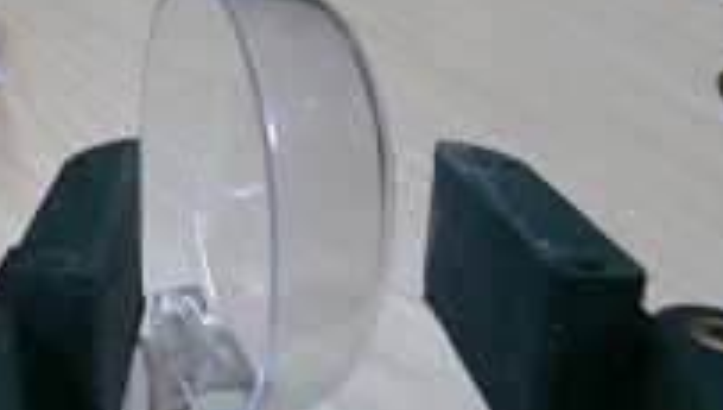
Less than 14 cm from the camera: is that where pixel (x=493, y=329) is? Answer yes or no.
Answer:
Yes.
